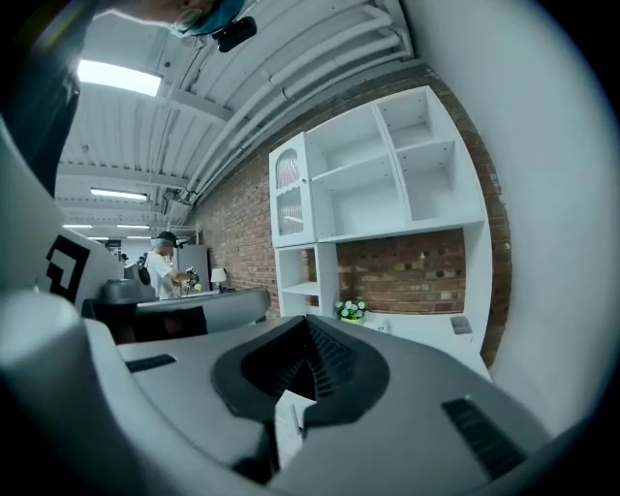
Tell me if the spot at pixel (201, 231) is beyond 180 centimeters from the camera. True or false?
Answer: True
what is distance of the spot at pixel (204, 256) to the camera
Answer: About 223.0 centimeters
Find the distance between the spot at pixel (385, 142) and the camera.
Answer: About 50.9 centimeters
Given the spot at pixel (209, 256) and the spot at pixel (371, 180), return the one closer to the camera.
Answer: The spot at pixel (371, 180)
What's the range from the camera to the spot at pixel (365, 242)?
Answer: About 86.2 centimeters
